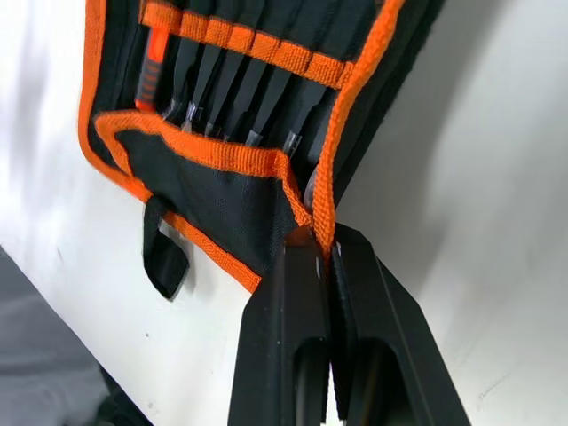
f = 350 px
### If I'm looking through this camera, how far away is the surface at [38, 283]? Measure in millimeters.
Around 304 mm.

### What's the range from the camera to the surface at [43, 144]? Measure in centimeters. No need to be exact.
Around 29 cm.

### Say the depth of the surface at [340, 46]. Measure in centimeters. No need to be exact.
Around 11 cm.

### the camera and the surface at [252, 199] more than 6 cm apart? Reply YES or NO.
YES.

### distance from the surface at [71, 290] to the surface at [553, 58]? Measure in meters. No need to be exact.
Around 0.32 m.

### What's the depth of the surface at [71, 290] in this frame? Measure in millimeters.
Around 270 mm.

